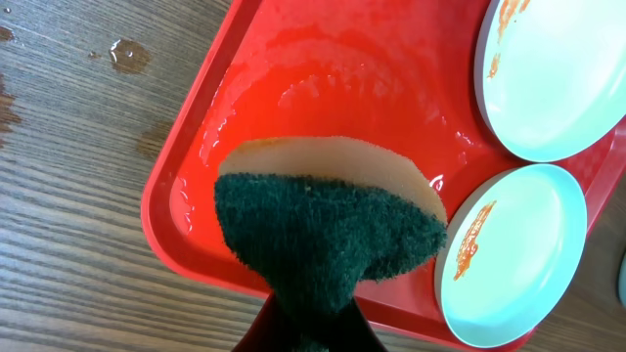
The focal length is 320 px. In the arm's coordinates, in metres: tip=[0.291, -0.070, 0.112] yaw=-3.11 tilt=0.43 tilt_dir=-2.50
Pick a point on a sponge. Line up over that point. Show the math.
Sponge: pixel (328, 225)
Spot straight below the gripper: (245, 189)
Gap right in the image ~ -0.004 m
Gap up in the image ~ 0.028 m (measured parallel to the ground, though from here the point appears below the landing spot)
Image right, in the arm's axes = (cos(yaw), sin(yaw)) = (cos(-3.11), sin(-3.11)) = (-1.000, -0.032)
Image up, in the arm's axes = (-sin(yaw), cos(yaw)) = (0.032, -1.000)
Move = gap right * image right + gap up * image up = -0.004 * (-1.000, -0.032) + 0.028 * (0.032, -1.000) = (0.005, -0.028) m
New position = tip + move = (0.291, -0.070) + (0.005, -0.028) = (0.296, -0.098) m
Length of the move = sqrt(0.005**2 + (-0.028)**2) = 0.028 m
Already lined up (within 0.02 m)? 0.028 >= 0.02, so no
